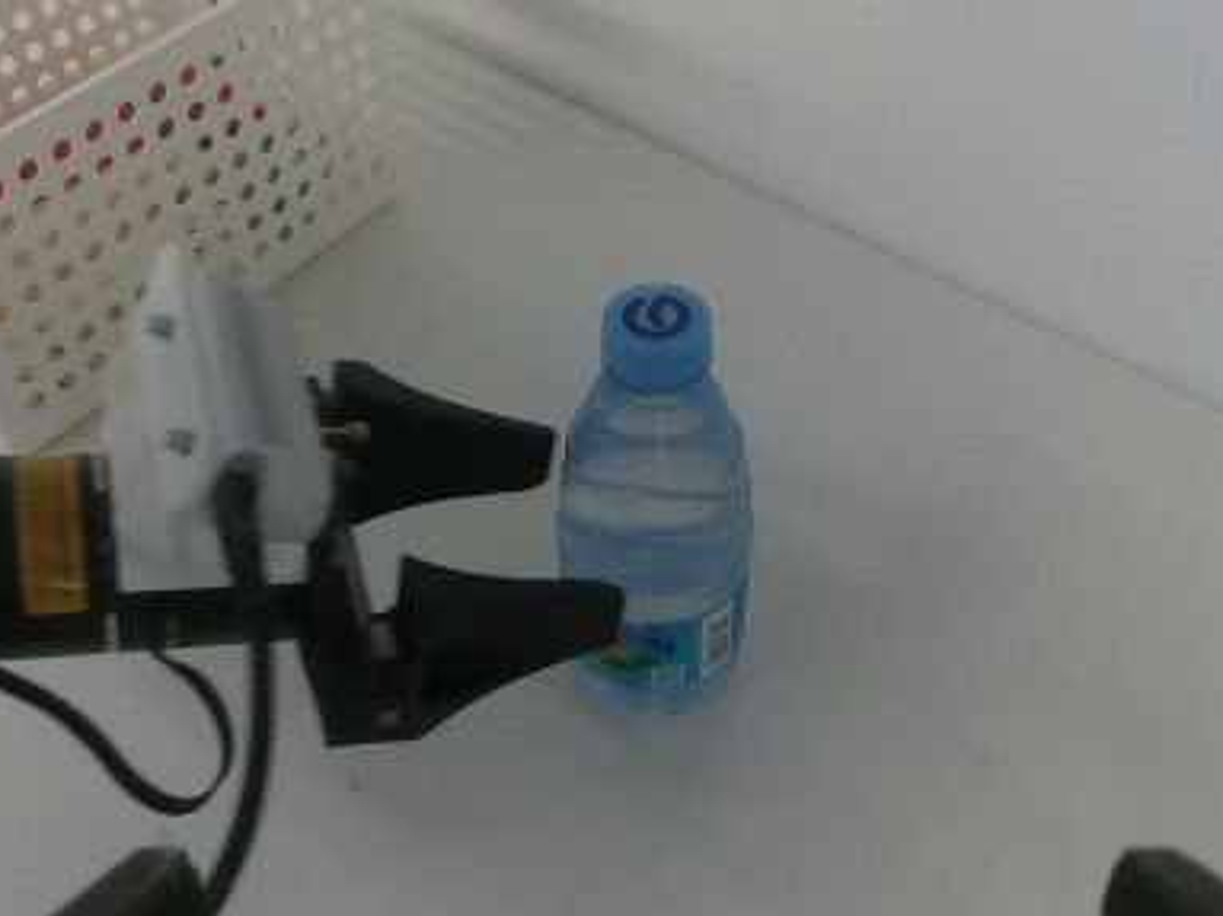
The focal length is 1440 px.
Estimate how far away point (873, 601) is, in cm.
55.7
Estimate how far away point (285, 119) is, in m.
0.617
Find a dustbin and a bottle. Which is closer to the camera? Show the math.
Dustbin: pixel (33, 161), depth ~ 52.5 cm
Bottle: pixel (656, 512), depth ~ 43.6 cm
Depths: 43.6 < 52.5
Answer: bottle
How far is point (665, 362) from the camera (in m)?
0.399
